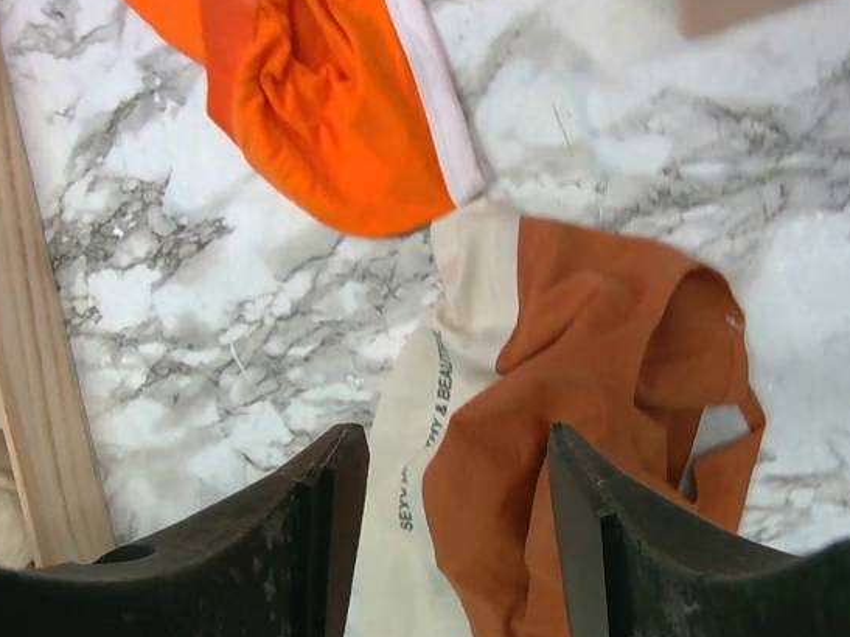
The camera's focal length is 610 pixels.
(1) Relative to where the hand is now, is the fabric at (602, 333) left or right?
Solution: Pretty sure it's right.
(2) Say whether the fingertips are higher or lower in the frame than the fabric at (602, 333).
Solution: In the frame, the fingertips appear lower than the fabric at (602, 333).
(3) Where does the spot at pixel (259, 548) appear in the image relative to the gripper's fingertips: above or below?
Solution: The spot at pixel (259, 548) appears below the gripper's fingertips in the image.
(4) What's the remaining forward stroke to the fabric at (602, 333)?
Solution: About 88 millimetres.
